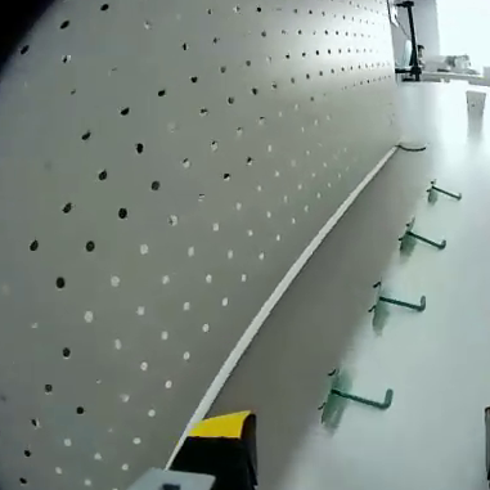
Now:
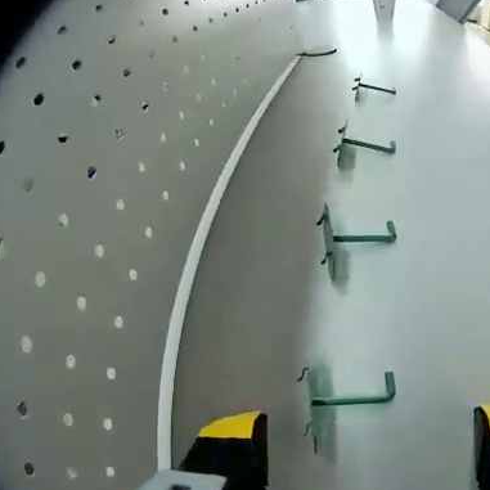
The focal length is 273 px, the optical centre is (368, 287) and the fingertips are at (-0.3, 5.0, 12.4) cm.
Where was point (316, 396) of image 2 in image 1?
[336, 388]
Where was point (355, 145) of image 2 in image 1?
[415, 238]
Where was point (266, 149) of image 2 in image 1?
[350, 227]
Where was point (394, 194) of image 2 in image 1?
[435, 279]
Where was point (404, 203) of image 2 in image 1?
[441, 286]
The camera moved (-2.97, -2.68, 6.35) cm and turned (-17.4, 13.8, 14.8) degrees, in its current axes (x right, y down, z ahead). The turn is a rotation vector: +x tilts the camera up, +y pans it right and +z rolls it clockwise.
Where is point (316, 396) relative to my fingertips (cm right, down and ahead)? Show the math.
In image 1: (336, 388)
Lens distortion: small
With the camera's turn undone = (336, 388) rotated by (17.4, -13.8, -14.8) degrees = (287, 317)
Shift in y = 317 - 396 = -79 px
Pixels from centre = 317 - 287 = 30 px
Depth = (focal length × move down - pixels from centre × move ahead) / shift = (273 × (-2.68) - 30 × 6.35) / (-79) = (-731.64 - 190.5) / (-79) = -922.14 / (-79) = 11.7 cm
Right of the camera ≈ -2.4 cm
Down from the camera ≈ 5.1 cm
Offset = (right, down, depth) - fingertips = (-2.4, 5.1, 11.7) - (-0.3, 5.0, 12.4) = (-2.1, 0.1, -0.7) cm
Is that point where the fingertips would close? maybe
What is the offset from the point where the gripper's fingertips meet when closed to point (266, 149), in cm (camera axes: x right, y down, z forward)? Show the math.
In image 1: (350, 227)
Lens distortion: too large to triangulate
Estimated depth ≈ 20.1 cm
Right of the camera ≈ -8.7 cm
Down from the camera ≈ -11.8 cm
Offset = (right, down, depth) - fingertips = (-8.7, -11.8, 20.1) - (-0.3, 5.0, 12.4) = (-8.4, -16.8, 7.7) cm
Is that point where the fingertips would close? no
